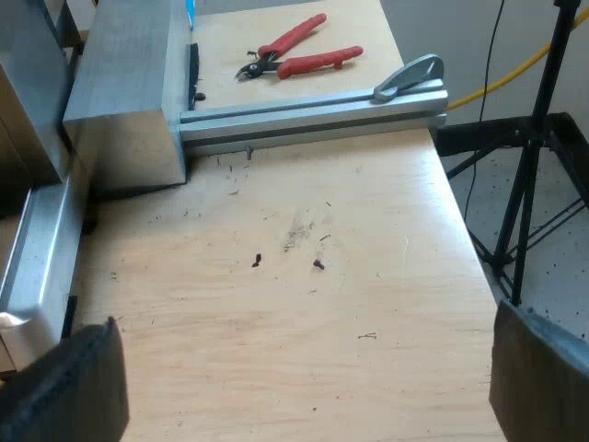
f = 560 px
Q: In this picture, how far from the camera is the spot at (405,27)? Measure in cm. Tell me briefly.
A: 133.7 cm.
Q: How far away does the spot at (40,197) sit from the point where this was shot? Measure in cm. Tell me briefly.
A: Roughly 42.0 cm from the viewpoint.
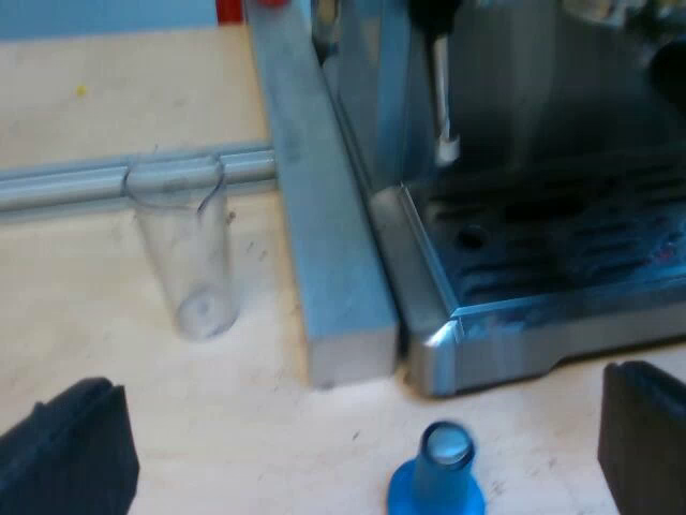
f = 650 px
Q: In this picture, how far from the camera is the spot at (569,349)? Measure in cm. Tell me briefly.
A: 37.3 cm.
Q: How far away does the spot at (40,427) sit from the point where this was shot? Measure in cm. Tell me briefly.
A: Roughly 9.7 cm from the viewpoint.
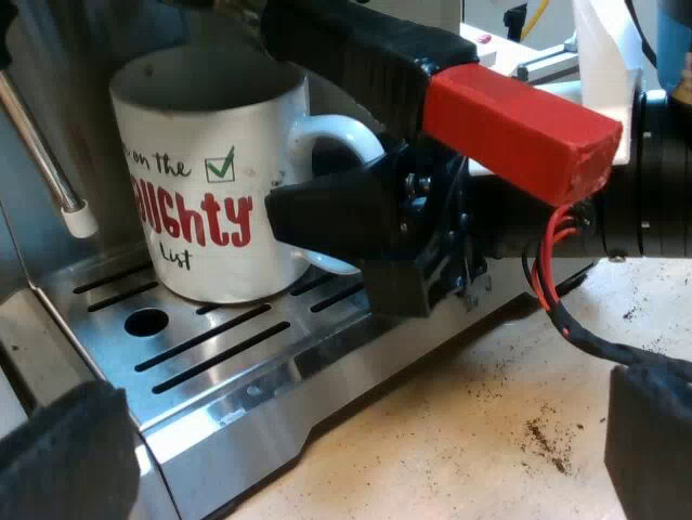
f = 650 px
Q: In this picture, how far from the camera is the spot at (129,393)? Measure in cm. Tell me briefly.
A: 25.8 cm.
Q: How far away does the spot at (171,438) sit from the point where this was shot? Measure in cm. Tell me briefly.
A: Roughly 24.3 cm from the viewpoint.
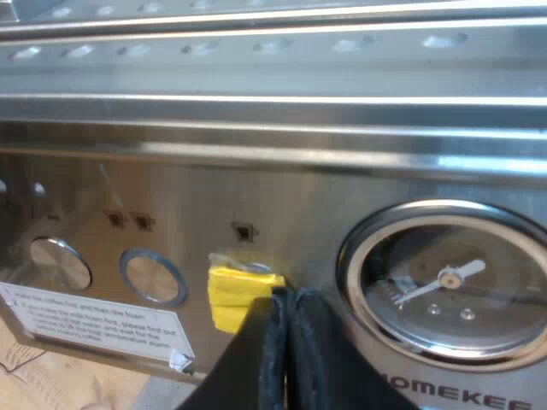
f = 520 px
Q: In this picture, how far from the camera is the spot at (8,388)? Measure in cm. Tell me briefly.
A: 46.5 cm.
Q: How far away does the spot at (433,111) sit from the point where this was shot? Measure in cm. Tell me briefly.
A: Roughly 10.5 cm from the viewpoint.
